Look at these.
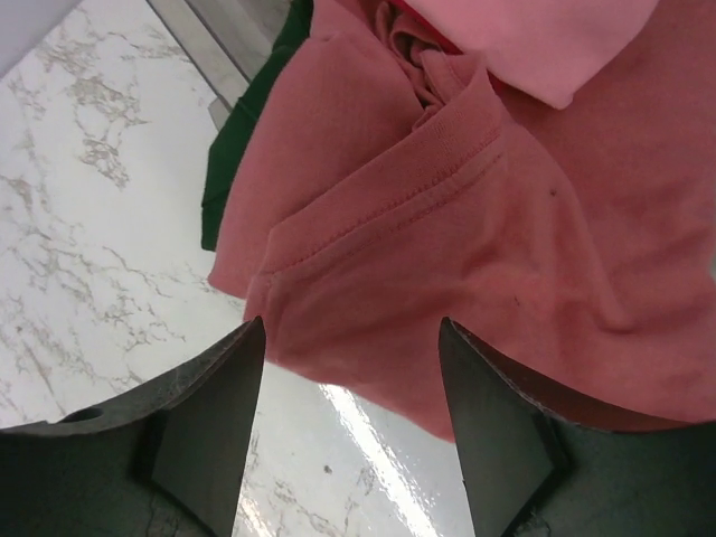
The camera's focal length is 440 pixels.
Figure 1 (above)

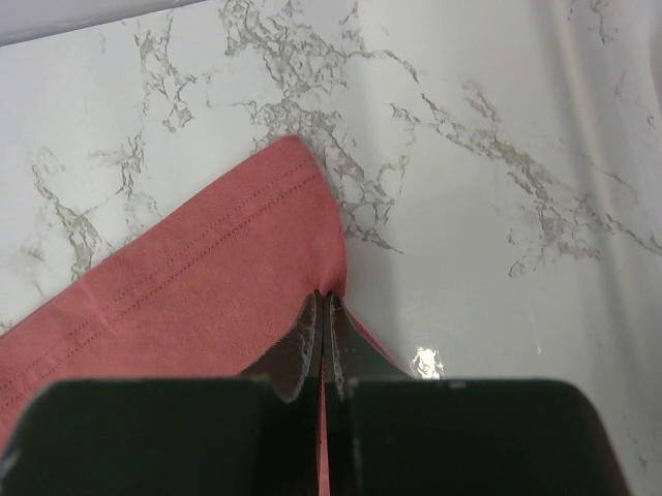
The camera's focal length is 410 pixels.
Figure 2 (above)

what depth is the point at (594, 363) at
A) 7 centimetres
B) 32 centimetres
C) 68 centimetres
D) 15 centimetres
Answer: D)
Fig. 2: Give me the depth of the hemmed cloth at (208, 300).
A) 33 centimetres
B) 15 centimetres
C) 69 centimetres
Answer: B)
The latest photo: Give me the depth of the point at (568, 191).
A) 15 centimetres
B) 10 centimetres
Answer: A)
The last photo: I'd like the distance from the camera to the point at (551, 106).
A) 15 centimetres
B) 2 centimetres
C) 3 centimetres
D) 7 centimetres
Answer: A)
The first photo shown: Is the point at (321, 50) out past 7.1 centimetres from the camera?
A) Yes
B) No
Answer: A)
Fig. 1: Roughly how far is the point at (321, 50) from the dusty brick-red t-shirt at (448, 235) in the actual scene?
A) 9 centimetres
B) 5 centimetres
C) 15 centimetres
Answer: A)
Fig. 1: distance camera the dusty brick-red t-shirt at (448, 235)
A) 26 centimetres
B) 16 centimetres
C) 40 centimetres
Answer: B)
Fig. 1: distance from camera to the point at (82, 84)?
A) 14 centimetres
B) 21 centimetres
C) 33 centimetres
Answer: C)
